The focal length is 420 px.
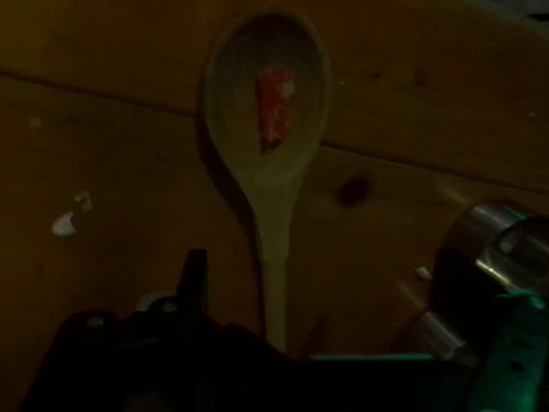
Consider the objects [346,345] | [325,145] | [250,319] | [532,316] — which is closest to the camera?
[532,316]

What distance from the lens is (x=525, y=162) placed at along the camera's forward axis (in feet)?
0.86

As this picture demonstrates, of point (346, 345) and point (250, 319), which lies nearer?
point (250, 319)

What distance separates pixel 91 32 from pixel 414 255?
0.21 metres

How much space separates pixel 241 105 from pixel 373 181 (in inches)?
3.53

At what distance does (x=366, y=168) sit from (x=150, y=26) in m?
0.12

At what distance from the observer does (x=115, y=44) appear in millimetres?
153

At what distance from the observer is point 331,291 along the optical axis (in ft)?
0.83

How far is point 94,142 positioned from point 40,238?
50 mm

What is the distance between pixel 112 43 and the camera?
15.3cm

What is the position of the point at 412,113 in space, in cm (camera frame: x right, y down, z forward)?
(6.9, -4.7, 21.6)

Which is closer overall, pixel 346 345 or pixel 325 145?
pixel 325 145

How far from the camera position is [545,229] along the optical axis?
0.843 feet

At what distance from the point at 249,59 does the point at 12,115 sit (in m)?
0.09

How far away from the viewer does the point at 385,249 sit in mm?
253

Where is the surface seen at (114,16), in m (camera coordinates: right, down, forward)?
(-0.058, -0.069, 0.149)

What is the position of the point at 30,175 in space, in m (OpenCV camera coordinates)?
(-0.099, -0.012, 0.163)

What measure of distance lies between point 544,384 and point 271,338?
17.8 centimetres

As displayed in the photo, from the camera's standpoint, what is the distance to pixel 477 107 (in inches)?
9.03

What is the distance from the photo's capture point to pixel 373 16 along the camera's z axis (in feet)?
0.61

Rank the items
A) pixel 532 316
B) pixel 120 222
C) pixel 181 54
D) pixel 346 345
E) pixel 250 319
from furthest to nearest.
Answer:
1. pixel 346 345
2. pixel 250 319
3. pixel 120 222
4. pixel 181 54
5. pixel 532 316

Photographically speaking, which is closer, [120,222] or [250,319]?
[120,222]

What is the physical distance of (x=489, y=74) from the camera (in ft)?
0.73
